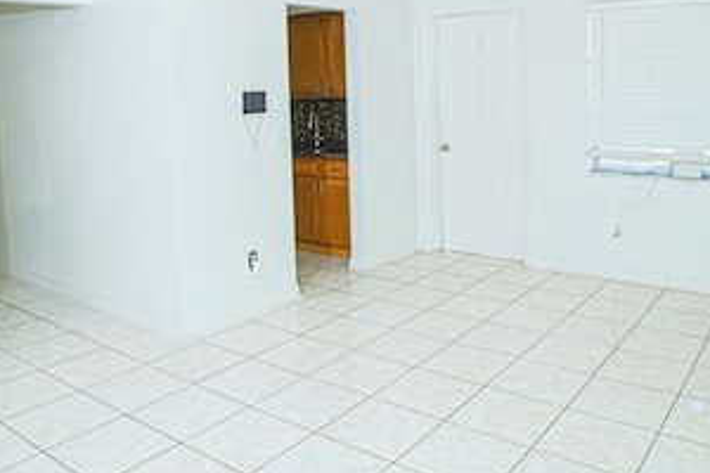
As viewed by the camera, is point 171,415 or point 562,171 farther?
point 562,171

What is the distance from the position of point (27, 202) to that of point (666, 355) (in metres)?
4.45

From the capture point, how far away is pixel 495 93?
5.35m

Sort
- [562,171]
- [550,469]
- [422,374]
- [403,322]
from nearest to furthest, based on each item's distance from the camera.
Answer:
[550,469]
[422,374]
[403,322]
[562,171]

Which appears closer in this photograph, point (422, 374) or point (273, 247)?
point (422, 374)

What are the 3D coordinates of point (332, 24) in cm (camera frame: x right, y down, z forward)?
(-19, -178, 545)

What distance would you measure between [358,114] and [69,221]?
2.24m

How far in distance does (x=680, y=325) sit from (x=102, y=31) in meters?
3.94

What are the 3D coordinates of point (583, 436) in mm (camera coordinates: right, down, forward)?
(959, 824, 2995)

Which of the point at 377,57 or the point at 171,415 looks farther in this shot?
the point at 377,57

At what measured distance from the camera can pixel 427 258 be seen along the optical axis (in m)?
5.73

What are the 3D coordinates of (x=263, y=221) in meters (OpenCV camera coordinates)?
(-0.61, -0.12, 4.44)

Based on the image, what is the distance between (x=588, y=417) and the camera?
315 centimetres

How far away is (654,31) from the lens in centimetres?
453

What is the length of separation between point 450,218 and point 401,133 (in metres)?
0.88

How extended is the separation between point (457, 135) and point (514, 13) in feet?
3.64

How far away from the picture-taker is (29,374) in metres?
3.68

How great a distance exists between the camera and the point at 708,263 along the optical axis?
4676mm

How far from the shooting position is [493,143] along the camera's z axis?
17.9 feet

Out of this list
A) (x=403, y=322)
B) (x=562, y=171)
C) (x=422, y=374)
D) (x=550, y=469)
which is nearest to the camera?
(x=550, y=469)

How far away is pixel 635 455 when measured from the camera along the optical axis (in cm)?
285

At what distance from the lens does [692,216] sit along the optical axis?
4.66 m

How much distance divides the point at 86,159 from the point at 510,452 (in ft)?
10.3
